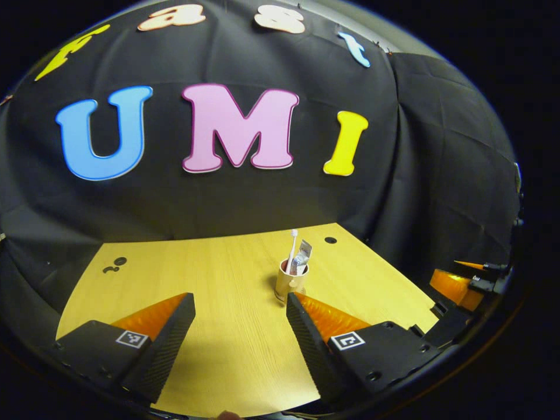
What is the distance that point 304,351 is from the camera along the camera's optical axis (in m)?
0.084

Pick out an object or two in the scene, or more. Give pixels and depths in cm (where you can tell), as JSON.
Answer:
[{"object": "wooden desktop", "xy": [220, 280], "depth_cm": 49.3}, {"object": "toothpaste tube", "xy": [303, 255]}, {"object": "beige cup", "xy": [288, 284], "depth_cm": 42.4}]

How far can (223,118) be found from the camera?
45.3 centimetres

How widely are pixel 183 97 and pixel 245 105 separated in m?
0.182

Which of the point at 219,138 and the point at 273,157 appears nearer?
the point at 219,138

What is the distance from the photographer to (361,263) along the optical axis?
59.8 centimetres

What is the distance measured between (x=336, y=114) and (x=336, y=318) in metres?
0.695

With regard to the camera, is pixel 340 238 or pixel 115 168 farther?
pixel 340 238

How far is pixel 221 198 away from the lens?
1.970 feet

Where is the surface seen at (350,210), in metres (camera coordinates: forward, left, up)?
(0.871, -0.349, 0.000)

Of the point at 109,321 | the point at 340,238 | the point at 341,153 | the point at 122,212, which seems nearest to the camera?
the point at 109,321

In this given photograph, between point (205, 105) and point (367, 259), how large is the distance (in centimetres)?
77.6

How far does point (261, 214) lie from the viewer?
0.704 m

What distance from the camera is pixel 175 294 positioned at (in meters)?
0.403

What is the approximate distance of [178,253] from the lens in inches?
22.68

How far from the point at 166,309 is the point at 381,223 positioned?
102.7 cm

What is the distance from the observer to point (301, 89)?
1.596 feet

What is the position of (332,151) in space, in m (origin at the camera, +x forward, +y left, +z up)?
(0.656, -0.204, 0.246)
